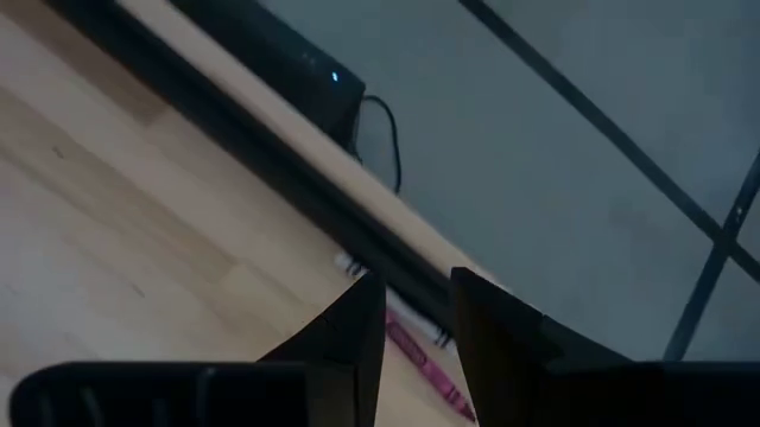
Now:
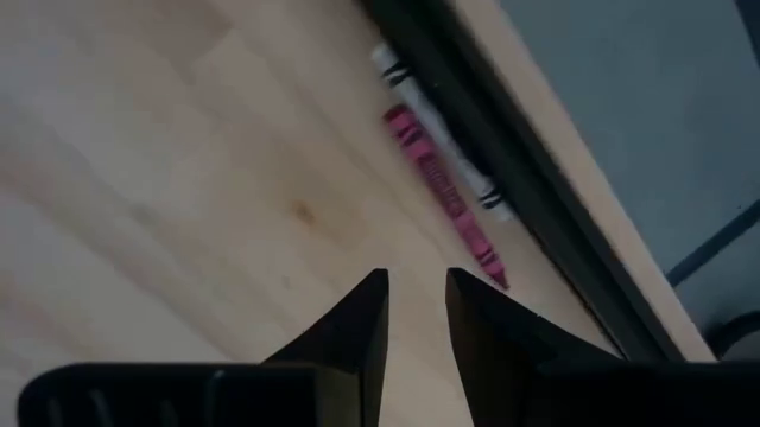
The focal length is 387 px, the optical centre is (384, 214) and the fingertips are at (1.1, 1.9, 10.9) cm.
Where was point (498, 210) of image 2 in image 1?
[449, 347]
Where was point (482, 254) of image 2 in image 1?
[448, 393]
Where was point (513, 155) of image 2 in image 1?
[448, 305]
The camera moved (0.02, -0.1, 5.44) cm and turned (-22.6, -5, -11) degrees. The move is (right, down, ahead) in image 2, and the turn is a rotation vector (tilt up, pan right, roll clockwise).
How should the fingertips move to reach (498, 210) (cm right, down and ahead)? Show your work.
Same point in image 1: (449, 347)
Lens distortion: small
Corrected for the turn = (449, 347) rotated by (22.6, 5, 11) degrees = (468, 204)
Disparity in x = 468 - 498 = -30 px
Pixels from centre = 468 - 384 = 84 px
Depth = (focal length · move right - pixels from centre · move ahead) / disparity = (387 · 0.02 - 84 · 5.44) / (-30) = (7.74 - 456.96) / (-30) = -449.22 / (-30) = 15.0 cm
Right of the camera = (x - centre x) · depth / focal length = (498 - 384) · 15.0 / 387 = 4.4 cm
Down from the camera = (y - centre y) · depth / focal length = (210 - 214) · 15.0 / 387 = -0.2 cm
Offset = (right, down, depth) - fingertips = (4.4, -0.2, 15.0) - (1.1, 1.9, 10.9) = (3.3, -2.1, 4.1) cm
Between the fingers? no
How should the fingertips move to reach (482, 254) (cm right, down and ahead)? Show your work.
Same point in image 1: (448, 393)
Lens distortion: small
Corrected for the turn = (448, 393) rotated by (22.6, 5, 11) degrees = (457, 242)
Disparity in x = 457 - 482 = -25 px
Pixels from centre = 457 - 384 = 73 px
Depth = (focal length · move right - pixels from centre · move ahead) / disparity = (387 · 0.02 - 73 · 5.44) / (-25) = (7.74 - 397.12) / (-25) = -389.38 / (-25) = 15.6 cm
Right of the camera = (x - centre x) · depth / focal length = (482 - 384) · 15.6 / 387 = 4.0 cm
Down from the camera = (y - centre y) · depth / focal length = (254 - 214) · 15.6 / 387 = 1.6 cm
Offset = (right, down, depth) - fingertips = (4.0, 1.6, 15.6) - (1.1, 1.9, 10.9) = (2.9, -0.3, 4.7) cm
Between the fingers? no
